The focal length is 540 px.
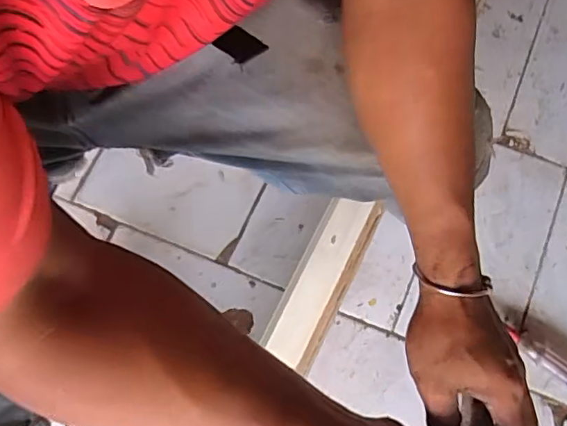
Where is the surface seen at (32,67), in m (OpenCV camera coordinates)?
(-0.111, -0.068, 0.264)

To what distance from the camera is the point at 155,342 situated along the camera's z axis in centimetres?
33.8

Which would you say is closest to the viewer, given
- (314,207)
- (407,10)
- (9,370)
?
(9,370)

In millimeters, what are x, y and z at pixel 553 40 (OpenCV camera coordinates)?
(415, -265, 752)

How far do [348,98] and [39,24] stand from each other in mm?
241

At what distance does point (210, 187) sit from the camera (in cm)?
79.4

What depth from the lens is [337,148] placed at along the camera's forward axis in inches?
16.88

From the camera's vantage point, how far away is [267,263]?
0.742 meters

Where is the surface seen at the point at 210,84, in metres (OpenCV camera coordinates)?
(-0.053, -0.101, 0.427)

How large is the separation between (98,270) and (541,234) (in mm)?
577

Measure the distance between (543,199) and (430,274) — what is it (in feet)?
1.403

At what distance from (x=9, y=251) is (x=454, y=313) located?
0.258 metres

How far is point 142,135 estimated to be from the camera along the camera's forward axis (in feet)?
1.406

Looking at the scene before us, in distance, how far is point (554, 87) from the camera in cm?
73.3

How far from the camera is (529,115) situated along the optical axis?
0.731m

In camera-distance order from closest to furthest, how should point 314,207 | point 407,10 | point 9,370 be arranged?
point 9,370, point 407,10, point 314,207

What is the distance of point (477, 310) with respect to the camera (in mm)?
367

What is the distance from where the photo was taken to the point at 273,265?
2.435ft

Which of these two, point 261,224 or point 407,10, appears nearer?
point 407,10

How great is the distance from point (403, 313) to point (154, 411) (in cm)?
43.6

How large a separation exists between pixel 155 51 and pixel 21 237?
0.138 meters
